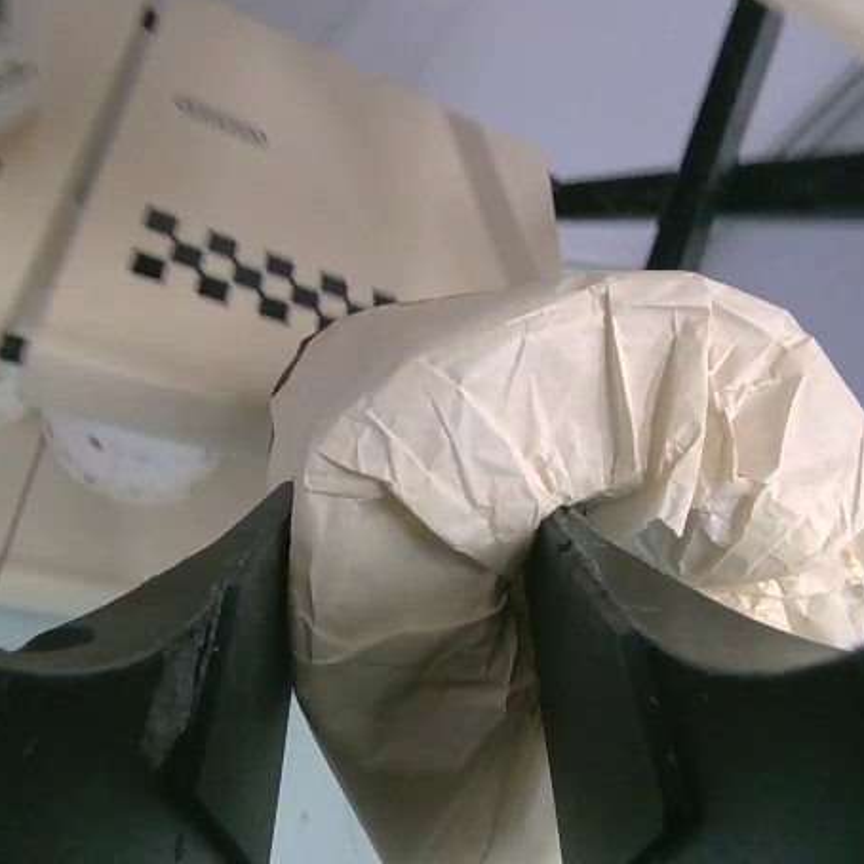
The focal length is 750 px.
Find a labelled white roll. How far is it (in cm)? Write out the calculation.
Pixel: (128, 465)
Edges: (49, 446), (201, 483)
Apparent size = sqrt((201 - 49)**2 + (483 - 446)**2) = 156 px
Physical size ~ 8.7 cm
Distance from the camera = focal length * physical size / apparent size = 750 * 8.7 / 156 = 41.8 cm
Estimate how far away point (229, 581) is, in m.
0.096
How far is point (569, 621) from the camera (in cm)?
10.1
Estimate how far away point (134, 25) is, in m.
0.352
